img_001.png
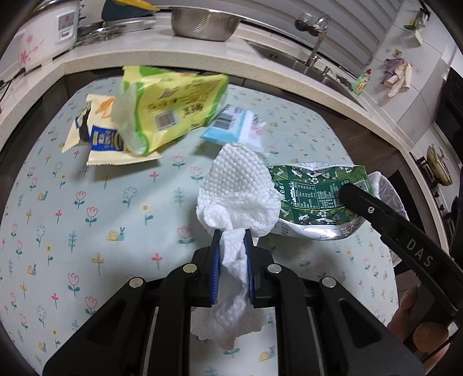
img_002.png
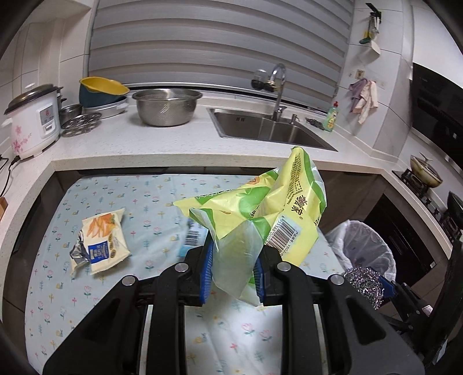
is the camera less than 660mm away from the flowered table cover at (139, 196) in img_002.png Yes.
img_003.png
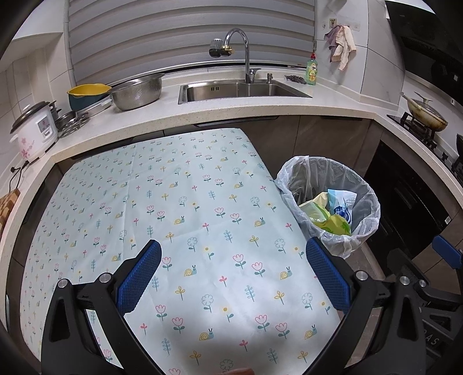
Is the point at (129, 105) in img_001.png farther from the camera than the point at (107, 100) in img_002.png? No.
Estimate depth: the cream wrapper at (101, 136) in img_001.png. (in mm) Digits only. 167
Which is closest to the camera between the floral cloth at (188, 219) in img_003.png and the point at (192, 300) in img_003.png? point at (192, 300) in img_003.png
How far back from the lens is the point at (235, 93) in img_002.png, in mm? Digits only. 960
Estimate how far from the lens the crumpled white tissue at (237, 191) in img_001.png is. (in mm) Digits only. 127
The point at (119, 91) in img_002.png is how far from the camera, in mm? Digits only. 677
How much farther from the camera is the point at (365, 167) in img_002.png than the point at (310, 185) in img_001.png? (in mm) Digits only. 564
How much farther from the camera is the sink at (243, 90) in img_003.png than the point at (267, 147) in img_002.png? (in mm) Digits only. 362
